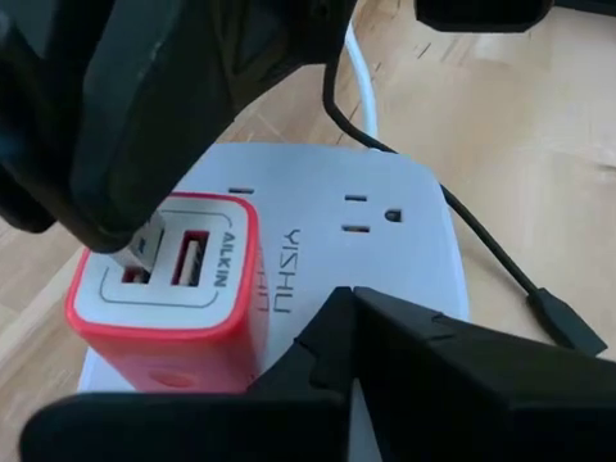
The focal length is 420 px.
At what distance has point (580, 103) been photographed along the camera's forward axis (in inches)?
9.39

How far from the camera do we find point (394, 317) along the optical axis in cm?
7.9

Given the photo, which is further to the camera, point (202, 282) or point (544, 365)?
point (202, 282)

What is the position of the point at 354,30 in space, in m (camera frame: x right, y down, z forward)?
(0.032, -0.137, 0.283)

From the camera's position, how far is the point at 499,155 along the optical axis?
211 mm

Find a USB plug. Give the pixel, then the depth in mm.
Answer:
(141, 247), 73 mm

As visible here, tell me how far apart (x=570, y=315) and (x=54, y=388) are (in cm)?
18.5

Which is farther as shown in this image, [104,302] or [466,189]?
[466,189]

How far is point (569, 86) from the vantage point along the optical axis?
0.25 metres

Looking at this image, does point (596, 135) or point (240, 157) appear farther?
point (596, 135)

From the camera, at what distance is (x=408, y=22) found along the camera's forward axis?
29.1 cm

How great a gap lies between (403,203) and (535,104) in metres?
0.16

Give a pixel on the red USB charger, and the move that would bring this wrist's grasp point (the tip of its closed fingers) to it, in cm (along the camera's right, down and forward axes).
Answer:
[175,302], offset (-3.3, -0.7, -3.9)

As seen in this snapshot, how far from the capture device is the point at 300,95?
238 millimetres

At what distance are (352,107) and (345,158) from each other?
10.8 centimetres

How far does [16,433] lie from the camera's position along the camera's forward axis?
0.428ft

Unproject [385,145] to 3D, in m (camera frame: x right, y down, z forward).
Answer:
(0.038, -0.042, 0.204)

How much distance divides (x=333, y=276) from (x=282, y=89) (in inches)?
6.49

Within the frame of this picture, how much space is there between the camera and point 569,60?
265 millimetres
